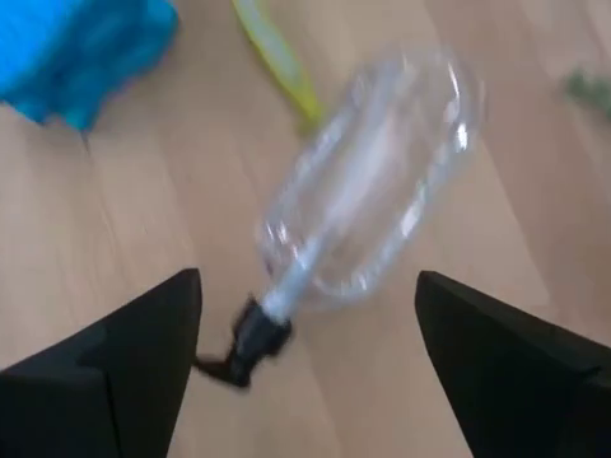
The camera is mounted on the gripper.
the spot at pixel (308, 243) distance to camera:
204 millimetres
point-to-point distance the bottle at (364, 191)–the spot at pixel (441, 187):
73 millimetres
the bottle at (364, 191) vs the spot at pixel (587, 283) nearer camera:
the bottle at (364, 191)
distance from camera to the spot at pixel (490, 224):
250 millimetres
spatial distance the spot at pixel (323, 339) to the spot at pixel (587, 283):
150 millimetres
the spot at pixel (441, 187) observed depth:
255 millimetres
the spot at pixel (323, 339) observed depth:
248 millimetres
